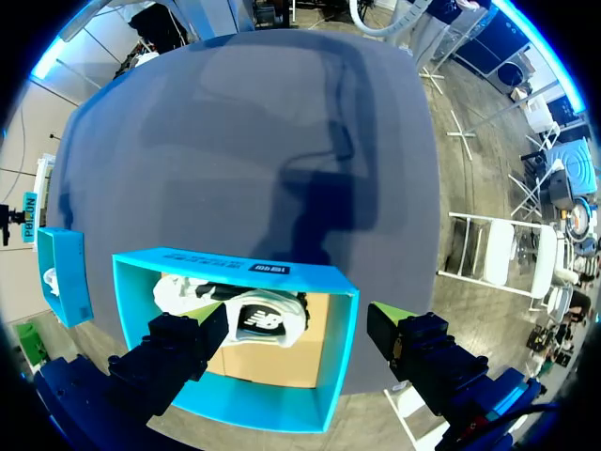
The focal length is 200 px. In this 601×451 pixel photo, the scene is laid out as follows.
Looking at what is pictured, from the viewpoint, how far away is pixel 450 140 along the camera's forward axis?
3.750 feet

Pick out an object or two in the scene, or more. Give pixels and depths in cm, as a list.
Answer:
- box (230,268): 26.2 cm

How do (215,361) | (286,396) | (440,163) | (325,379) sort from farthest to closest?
1. (440,163)
2. (215,361)
3. (286,396)
4. (325,379)

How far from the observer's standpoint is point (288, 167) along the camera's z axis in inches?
13.90

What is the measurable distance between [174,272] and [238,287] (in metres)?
0.107

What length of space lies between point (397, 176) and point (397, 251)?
0.150 meters

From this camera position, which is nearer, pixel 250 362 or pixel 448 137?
pixel 250 362

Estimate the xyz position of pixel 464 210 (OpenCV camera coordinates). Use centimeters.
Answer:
(128.9, -14.8, 114.8)

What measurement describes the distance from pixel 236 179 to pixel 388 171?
0.971ft

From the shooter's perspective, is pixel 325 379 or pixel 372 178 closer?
pixel 325 379

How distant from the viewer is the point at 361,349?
354 millimetres

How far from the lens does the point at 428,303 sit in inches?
14.03

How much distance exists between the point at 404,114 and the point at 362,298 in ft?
1.368

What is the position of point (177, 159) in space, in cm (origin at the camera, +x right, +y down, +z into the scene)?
(-26.5, -15.3, 35.2)

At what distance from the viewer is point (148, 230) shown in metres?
0.352

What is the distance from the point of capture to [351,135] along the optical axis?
35.4 cm

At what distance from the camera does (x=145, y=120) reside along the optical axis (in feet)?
1.153

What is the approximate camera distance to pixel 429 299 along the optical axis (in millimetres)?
356
